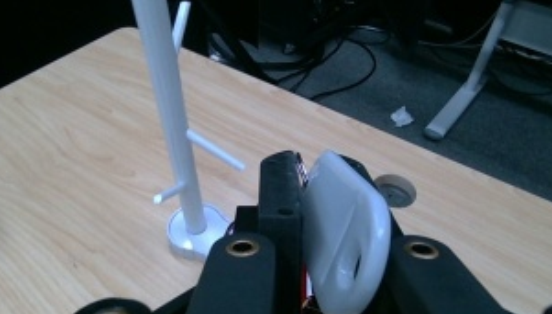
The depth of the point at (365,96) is 1609 mm.
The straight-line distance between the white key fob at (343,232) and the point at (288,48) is 1775 mm.
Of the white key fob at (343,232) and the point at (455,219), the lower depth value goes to the white key fob at (343,232).
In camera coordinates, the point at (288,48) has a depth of 1786 mm.
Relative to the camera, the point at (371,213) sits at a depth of 77 mm.
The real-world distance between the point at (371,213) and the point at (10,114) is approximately 609 mm.
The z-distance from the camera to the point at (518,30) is 1383 mm.
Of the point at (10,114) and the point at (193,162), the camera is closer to the point at (193,162).
